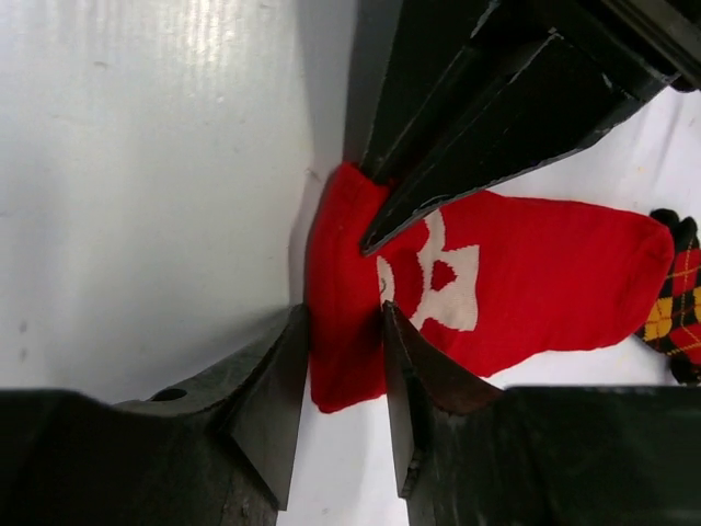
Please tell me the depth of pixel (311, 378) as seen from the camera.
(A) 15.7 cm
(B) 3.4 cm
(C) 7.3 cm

(A) 15.7 cm

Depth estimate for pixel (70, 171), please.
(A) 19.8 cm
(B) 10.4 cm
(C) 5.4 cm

(B) 10.4 cm

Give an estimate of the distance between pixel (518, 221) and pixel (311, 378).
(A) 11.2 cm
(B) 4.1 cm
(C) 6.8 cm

(A) 11.2 cm

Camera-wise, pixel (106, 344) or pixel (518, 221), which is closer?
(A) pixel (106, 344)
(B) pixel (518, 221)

(A) pixel (106, 344)

